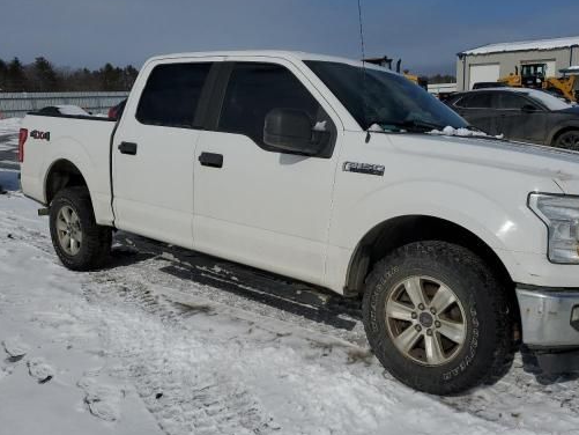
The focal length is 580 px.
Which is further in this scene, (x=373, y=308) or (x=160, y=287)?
(x=160, y=287)

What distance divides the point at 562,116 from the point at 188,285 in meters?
9.36

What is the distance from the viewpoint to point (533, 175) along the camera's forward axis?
2.84 meters

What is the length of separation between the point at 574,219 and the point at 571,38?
2538 inches

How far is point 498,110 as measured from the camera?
12082 mm

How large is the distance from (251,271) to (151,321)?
3.78 ft

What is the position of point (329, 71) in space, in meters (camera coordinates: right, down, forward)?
(0.28, -1.01, 3.99)

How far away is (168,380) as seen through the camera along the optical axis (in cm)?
345

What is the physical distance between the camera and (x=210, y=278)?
17.4 ft

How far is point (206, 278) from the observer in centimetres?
532

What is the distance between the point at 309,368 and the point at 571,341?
1521mm

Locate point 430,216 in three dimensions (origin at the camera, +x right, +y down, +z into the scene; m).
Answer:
(0.79, 0.00, 3.21)

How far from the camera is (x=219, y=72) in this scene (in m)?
4.43

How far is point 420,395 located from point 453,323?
0.47m

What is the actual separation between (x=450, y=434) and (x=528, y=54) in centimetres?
6036

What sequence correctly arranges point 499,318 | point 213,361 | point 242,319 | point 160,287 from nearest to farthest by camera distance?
point 499,318, point 213,361, point 242,319, point 160,287

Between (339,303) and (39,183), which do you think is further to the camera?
(39,183)

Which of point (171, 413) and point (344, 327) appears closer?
point (171, 413)

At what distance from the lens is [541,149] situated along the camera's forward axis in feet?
11.3

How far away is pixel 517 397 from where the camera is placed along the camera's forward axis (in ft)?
10.5

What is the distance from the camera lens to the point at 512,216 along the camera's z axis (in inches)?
111

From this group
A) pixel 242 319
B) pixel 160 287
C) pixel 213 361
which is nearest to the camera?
pixel 213 361

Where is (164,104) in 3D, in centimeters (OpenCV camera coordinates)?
(-101, -91, 475)
